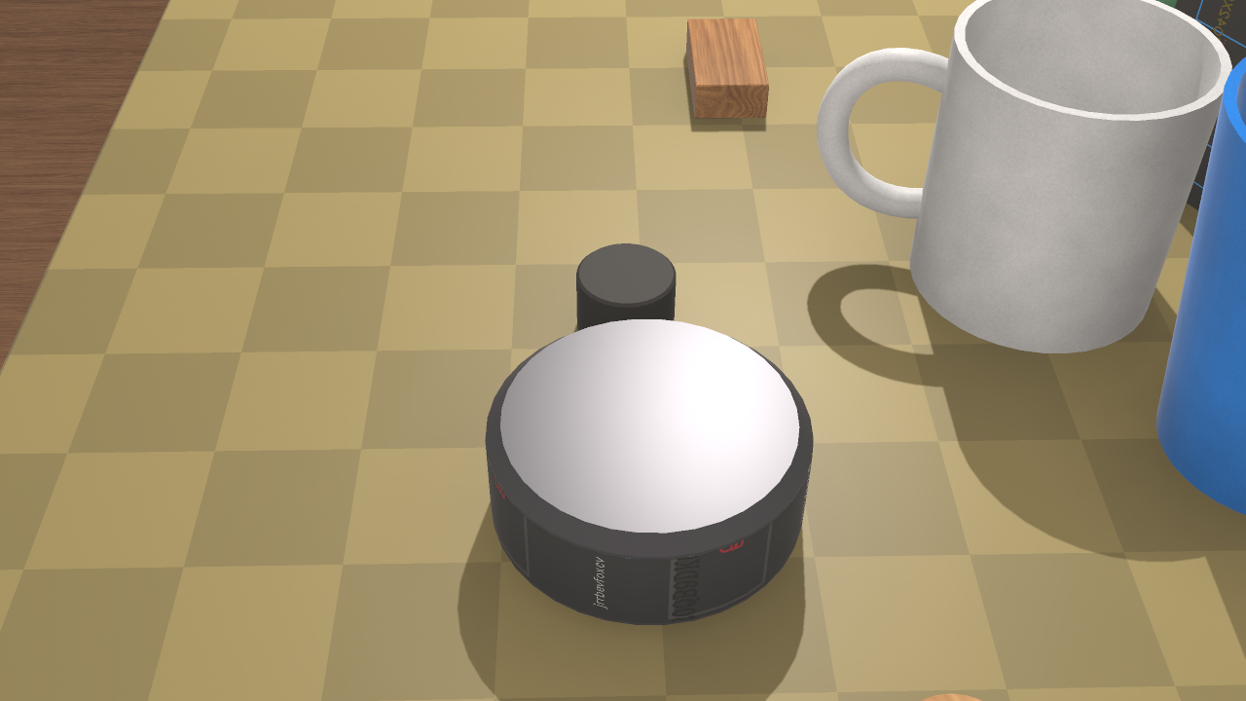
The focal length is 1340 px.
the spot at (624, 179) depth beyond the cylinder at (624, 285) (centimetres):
8
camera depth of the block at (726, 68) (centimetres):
51
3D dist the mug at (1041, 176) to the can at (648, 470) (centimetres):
14
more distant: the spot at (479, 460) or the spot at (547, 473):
spot at (479, 460)
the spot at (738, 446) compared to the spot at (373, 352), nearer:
spot at (738, 446)
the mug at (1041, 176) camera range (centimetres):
38
